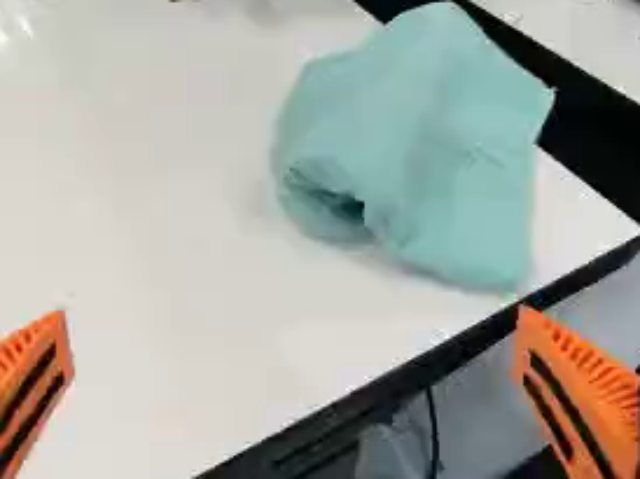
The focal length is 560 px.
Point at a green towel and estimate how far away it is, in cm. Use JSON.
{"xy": [405, 146], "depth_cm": 36.1}
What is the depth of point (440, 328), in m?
0.306
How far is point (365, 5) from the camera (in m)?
0.629
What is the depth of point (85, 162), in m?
0.398
